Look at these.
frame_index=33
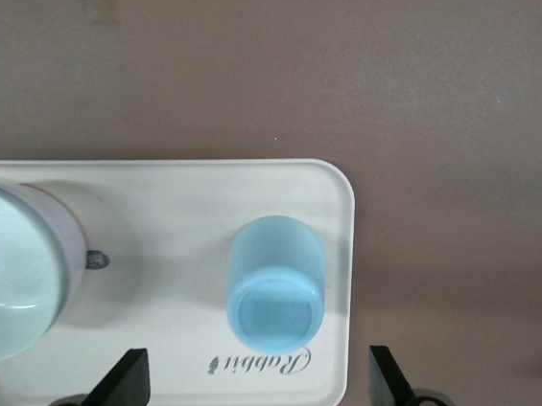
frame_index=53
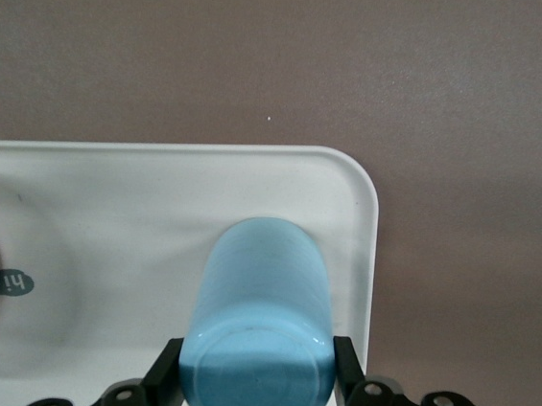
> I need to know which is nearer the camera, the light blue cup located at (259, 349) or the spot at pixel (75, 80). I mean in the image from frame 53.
the light blue cup located at (259, 349)
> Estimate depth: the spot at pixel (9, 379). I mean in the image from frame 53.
8.6 inches
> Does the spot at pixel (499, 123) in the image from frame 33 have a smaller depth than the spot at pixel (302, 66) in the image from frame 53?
no
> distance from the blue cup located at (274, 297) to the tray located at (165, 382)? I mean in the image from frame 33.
6.8 inches
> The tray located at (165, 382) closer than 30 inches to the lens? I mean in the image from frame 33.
yes
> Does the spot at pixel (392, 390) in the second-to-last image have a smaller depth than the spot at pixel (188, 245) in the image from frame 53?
yes
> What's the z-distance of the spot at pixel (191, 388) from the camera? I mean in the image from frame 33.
12.4 inches
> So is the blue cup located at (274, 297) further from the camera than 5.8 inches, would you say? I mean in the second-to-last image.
yes
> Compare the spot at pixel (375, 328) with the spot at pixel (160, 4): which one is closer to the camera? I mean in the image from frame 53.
the spot at pixel (160, 4)
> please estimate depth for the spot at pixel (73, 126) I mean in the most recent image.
7.6 inches
